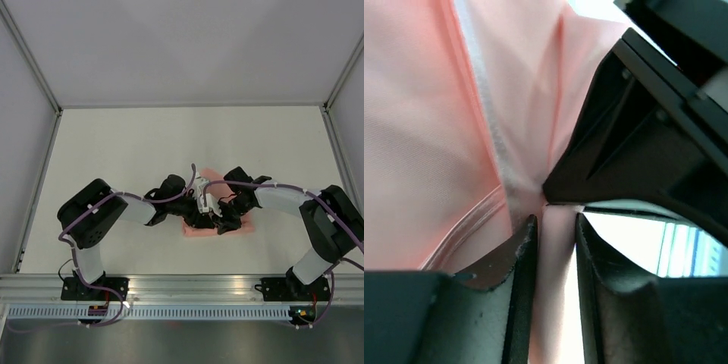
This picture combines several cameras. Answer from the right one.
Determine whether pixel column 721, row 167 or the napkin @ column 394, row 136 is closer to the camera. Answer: Pixel column 721, row 167 is in front.
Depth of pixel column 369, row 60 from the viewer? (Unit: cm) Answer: I'd say 11.3 centimetres.
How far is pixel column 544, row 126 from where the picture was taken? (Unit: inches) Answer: Around 6.6 inches.
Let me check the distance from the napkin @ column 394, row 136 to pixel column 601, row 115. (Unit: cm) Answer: That's roughly 8.5 centimetres.
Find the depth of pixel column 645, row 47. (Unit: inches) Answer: Roughly 3.8 inches from the viewpoint.
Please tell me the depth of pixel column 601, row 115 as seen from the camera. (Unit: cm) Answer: Close to 13.1 centimetres.
